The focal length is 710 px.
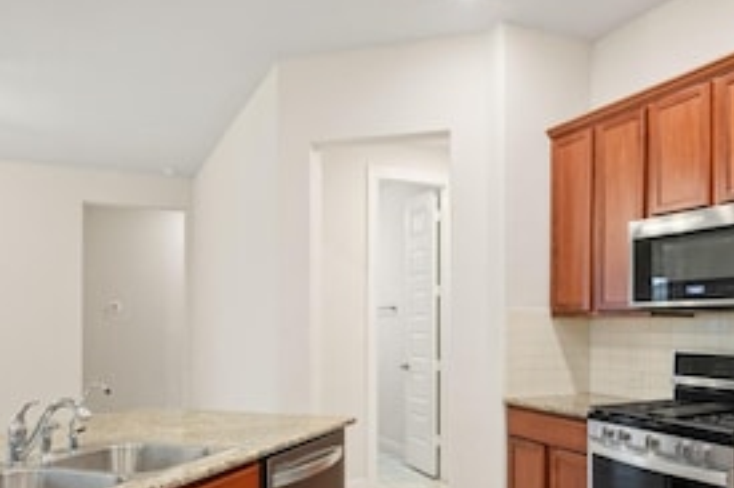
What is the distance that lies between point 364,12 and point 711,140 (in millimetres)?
1950

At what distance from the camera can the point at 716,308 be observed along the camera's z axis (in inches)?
111

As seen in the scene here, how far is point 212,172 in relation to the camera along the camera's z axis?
24.4 feet

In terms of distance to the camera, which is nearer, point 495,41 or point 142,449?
point 142,449

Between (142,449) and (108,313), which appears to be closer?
(142,449)

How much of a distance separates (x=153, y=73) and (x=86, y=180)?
3413 millimetres

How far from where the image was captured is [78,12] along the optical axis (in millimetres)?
4094

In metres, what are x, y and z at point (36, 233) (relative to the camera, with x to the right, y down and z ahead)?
(-3.44, -0.06, 7.75)

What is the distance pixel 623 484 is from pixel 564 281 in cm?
132

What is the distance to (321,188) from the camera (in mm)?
4827

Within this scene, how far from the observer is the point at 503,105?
404 centimetres

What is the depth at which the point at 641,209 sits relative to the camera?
333 centimetres

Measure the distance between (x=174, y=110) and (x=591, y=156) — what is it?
11.6 feet

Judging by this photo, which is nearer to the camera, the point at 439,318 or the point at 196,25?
the point at 196,25

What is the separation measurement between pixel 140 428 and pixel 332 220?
300cm

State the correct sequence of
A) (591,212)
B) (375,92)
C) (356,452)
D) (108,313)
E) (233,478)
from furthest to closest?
(108,313) > (356,452) > (375,92) > (591,212) > (233,478)

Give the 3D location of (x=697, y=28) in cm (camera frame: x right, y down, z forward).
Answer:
(167, -107, 358)

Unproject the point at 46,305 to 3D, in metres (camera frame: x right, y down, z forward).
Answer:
(-3.35, 0.70, 7.69)

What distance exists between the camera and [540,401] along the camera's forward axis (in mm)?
3649

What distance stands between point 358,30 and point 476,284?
1.60 m

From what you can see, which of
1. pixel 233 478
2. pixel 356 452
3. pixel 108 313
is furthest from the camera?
pixel 108 313

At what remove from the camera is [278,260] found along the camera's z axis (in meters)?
4.57

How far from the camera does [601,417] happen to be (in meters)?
2.91
